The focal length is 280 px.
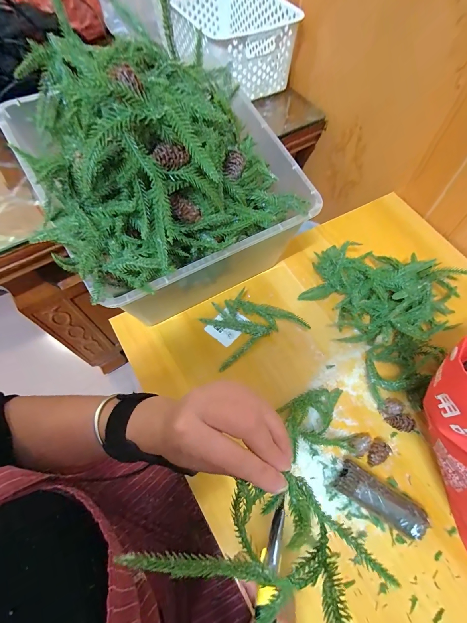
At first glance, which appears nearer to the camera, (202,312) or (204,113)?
(204,113)

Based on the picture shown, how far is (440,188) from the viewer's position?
53.6cm

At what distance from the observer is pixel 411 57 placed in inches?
22.67

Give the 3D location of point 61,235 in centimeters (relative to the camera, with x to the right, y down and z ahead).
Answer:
(-16.2, -6.7, 29.8)

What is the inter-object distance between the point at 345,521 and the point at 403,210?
578mm

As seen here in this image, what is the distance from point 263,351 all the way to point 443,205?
1.451ft

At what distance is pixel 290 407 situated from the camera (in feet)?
1.165

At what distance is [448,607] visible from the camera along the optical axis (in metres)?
0.243

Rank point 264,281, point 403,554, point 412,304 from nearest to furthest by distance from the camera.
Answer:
point 403,554, point 412,304, point 264,281

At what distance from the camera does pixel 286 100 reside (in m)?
0.729

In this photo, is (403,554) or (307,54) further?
(307,54)

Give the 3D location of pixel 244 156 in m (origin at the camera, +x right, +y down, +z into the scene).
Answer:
(0.015, -0.171, 0.362)

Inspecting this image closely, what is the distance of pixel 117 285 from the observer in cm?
30.2

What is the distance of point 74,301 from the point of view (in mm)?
671

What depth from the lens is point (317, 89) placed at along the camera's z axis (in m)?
0.721

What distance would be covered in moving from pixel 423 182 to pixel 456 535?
574 millimetres

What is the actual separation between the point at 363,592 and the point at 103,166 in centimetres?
52.2

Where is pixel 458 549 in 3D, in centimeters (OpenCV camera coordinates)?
(26.8, 28.4, 27.1)

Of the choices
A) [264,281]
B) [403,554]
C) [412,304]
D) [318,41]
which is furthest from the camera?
[318,41]

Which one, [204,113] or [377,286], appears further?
[377,286]

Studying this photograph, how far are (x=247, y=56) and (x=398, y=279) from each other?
0.543 meters

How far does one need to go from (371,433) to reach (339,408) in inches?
2.06

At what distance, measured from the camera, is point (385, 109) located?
644 mm
